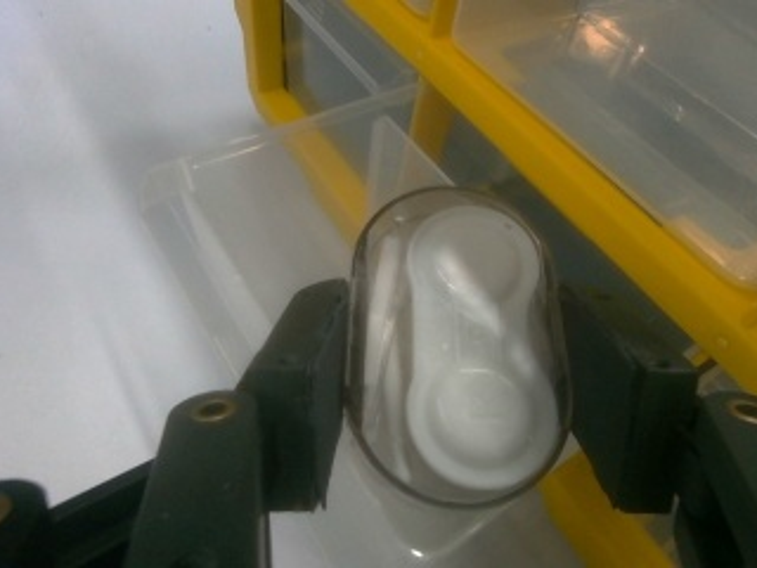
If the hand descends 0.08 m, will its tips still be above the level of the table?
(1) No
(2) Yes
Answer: (2) Yes
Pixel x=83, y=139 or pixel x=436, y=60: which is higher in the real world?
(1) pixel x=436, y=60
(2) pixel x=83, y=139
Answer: (1) pixel x=436, y=60
